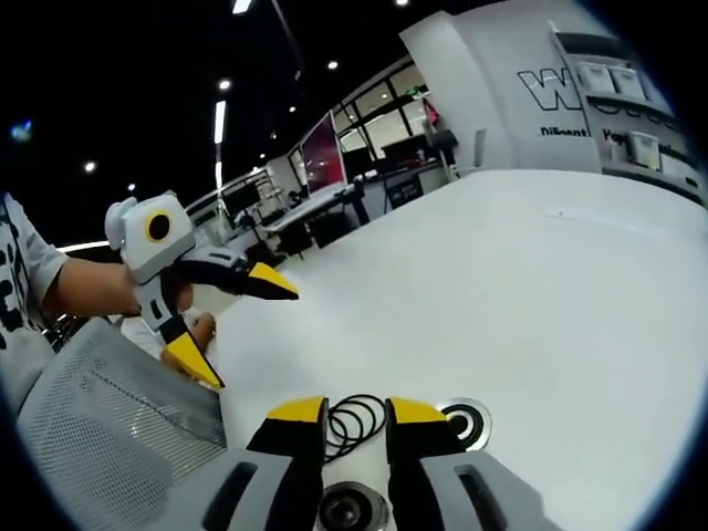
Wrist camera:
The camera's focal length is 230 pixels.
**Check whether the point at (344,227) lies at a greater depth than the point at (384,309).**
Yep

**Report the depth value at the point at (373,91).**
It's roughly 110.0 inches from the lens.

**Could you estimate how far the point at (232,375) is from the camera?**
It's roughly 10.2 inches from the lens.

